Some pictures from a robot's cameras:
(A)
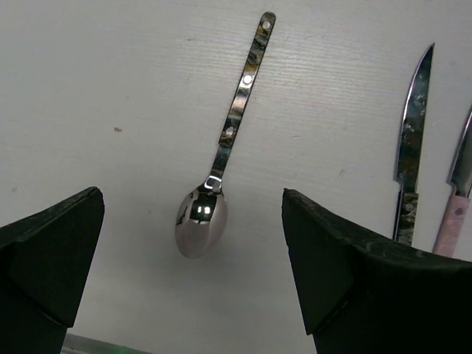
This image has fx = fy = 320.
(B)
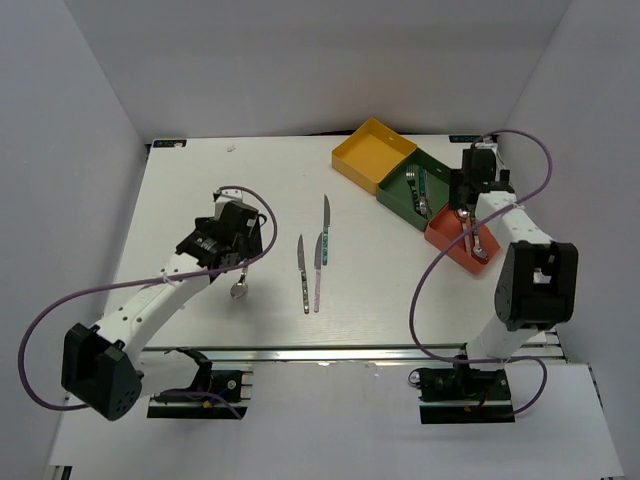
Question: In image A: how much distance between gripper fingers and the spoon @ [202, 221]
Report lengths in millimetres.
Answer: Around 115 millimeters, I'd say.

